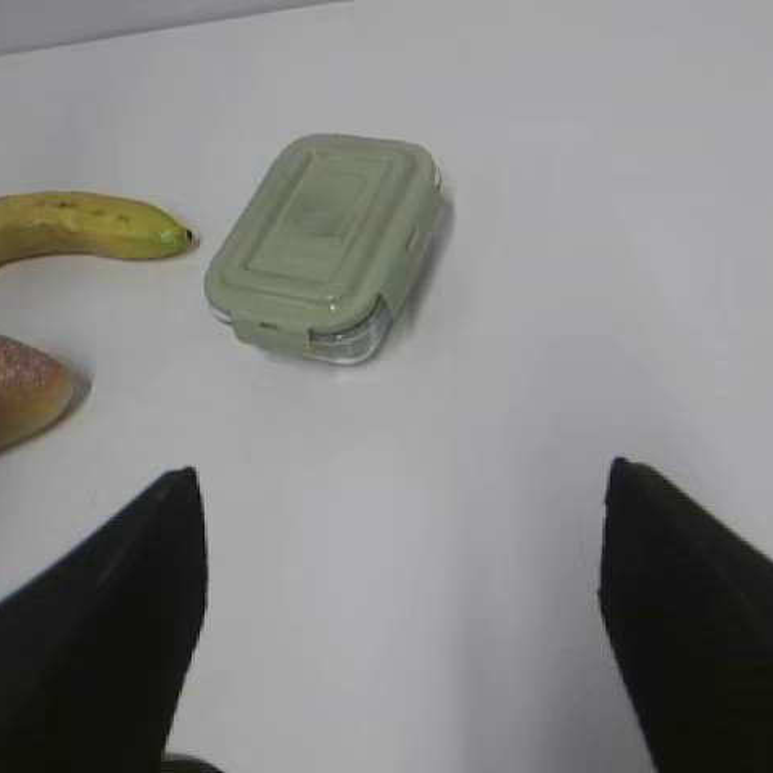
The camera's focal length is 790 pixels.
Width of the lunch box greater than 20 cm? no
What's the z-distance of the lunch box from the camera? about 42.0 cm
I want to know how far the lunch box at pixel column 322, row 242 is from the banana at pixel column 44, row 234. about 21.1 cm
